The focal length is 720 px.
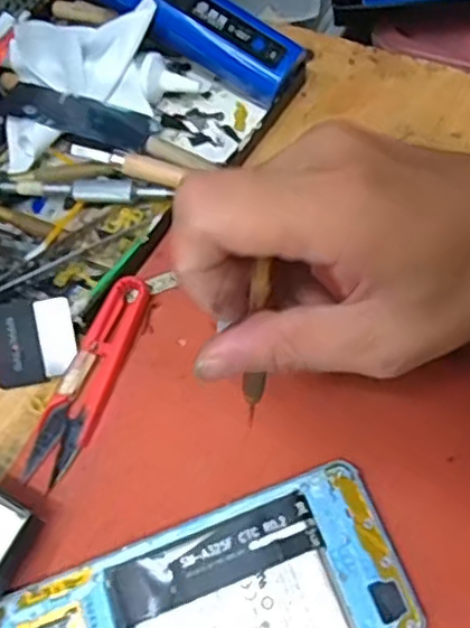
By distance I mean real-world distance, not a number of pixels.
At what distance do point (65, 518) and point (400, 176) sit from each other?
0.645 feet

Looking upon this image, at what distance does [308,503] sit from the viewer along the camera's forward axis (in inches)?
11.37

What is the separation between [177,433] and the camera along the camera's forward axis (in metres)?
0.317

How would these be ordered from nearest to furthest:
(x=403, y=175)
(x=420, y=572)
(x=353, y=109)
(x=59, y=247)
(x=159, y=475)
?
1. (x=403, y=175)
2. (x=420, y=572)
3. (x=159, y=475)
4. (x=59, y=247)
5. (x=353, y=109)

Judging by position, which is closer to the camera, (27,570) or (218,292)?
(218,292)

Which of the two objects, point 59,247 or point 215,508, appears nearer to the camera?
point 215,508

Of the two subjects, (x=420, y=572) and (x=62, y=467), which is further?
(x=62, y=467)

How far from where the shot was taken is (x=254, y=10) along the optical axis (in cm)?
56.7

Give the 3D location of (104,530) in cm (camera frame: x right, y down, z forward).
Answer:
(-5.3, 8.8, 29.9)

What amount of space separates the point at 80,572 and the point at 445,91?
12.39 inches

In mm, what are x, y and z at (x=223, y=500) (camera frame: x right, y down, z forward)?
(-5, 77, 300)

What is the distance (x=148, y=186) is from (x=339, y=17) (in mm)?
192

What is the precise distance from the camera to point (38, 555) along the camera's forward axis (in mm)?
296

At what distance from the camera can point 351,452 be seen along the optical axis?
0.302 m

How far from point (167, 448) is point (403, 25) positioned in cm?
33.2

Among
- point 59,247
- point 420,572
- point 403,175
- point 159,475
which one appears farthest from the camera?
point 59,247

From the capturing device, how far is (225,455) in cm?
31.1

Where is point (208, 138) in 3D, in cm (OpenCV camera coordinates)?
(-1.5, -9.9, 40.2)

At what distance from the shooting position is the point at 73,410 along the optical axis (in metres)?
0.322

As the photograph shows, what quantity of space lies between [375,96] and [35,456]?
0.267 meters

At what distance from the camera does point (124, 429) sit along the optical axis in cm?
31.9

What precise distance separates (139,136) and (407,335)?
22.4cm

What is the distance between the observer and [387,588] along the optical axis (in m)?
0.270
